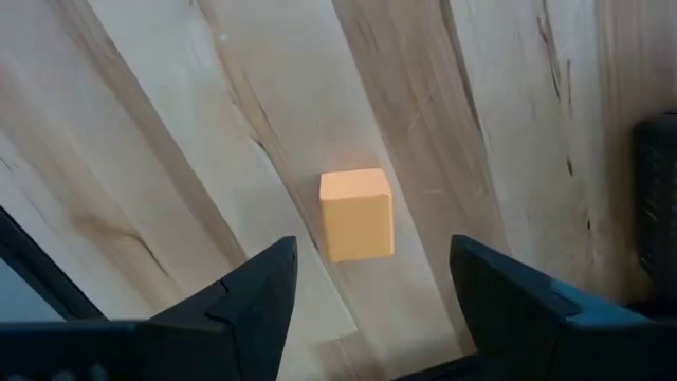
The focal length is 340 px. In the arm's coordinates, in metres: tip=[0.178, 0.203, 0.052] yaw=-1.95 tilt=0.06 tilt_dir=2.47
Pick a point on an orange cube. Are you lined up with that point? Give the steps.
Orange cube: at (355, 214)
Going straight down, the gripper lands at: (373, 206)
Gap right in the image ≈ -0.007 m
Gap up in the image ≈ -0.003 m
Image right, in the arm's axes = (cos(yaw), sin(yaw)) = (cos(-1.95), sin(-1.95)) = (-0.370, -0.929)
Image up, in the arm's axes = (-sin(yaw), cos(yaw)) = (0.929, -0.370)
Move = gap right × image right + gap up × image up = -0.007 × (-0.370, -0.929) + (-0.003) × (0.929, -0.370) = (0.000, 0.008) m
New position = tip + move = (0.178, 0.203) + (0.000, 0.008) = (0.178, 0.211) m
Length of the move = √(0.000² + 0.008²) = 0.008 m
Lined up (within 0.02 m)? 0.008 < 0.02, so yes
